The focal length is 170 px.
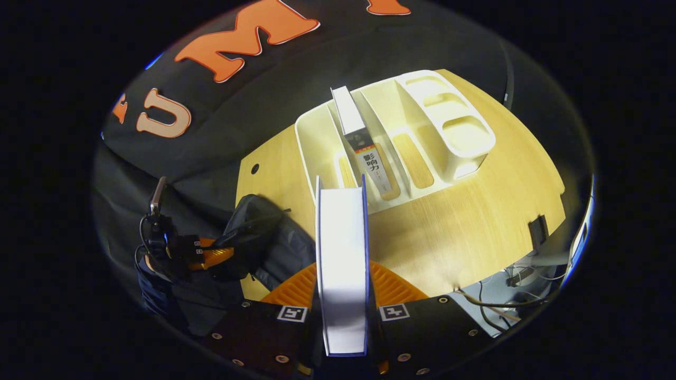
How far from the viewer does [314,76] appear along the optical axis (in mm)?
413

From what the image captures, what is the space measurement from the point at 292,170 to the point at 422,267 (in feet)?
1.641

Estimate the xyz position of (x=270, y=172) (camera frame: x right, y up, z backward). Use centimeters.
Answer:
(-26.7, 9.7, -61.1)

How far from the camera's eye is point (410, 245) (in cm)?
32.7

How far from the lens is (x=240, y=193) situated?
68.1 centimetres

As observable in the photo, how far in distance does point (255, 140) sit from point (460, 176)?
0.777 m

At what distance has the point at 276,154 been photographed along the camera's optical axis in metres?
0.632

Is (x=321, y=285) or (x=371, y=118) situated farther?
(x=371, y=118)

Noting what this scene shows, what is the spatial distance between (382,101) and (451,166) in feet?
0.707

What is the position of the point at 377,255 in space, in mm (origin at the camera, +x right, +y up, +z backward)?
(83, -151, -346)

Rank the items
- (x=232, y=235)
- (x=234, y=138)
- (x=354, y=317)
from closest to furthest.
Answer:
(x=354, y=317), (x=232, y=235), (x=234, y=138)

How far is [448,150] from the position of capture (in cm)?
21.4

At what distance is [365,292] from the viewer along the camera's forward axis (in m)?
0.095

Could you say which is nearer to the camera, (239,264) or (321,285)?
(321,285)

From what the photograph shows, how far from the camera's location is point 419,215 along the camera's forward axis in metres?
0.336

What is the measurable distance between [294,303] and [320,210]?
73 mm

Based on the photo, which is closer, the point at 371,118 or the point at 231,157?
the point at 371,118

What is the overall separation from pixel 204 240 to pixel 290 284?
0.357 m

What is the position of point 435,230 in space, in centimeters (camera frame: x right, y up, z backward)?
(20.1, -8.4, -30.6)

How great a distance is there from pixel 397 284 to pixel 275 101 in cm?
64.9

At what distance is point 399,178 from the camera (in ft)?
1.257

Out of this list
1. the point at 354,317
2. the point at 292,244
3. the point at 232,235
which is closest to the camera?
the point at 354,317

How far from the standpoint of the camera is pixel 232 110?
449 mm
